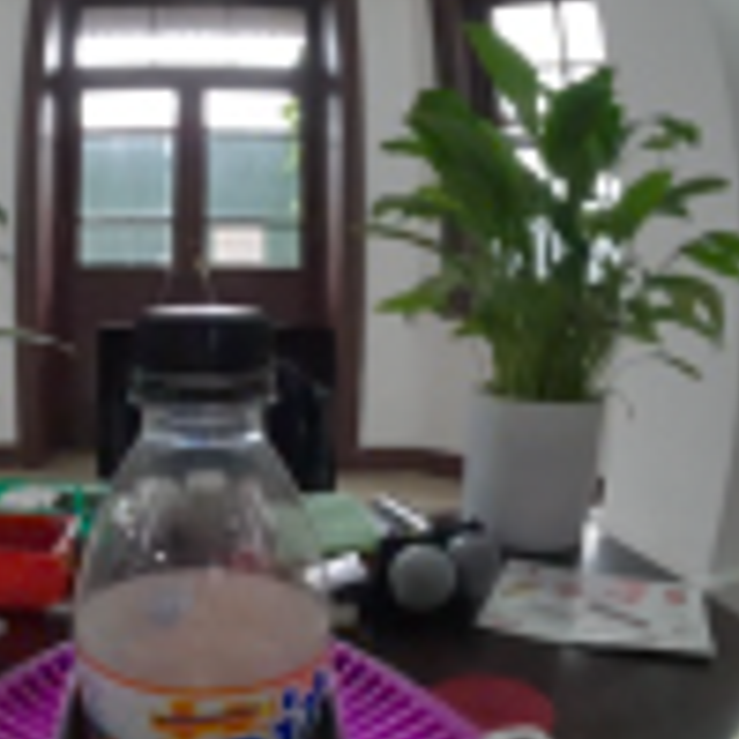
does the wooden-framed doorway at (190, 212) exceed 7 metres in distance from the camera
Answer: No.
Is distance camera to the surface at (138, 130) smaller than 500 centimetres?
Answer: Yes.
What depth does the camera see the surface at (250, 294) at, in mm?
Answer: 3696 millimetres.
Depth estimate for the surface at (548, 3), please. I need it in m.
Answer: 3.129 metres.
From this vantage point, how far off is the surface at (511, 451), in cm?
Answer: 63.8 centimetres.
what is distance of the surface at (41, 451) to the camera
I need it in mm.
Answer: 3314 millimetres.
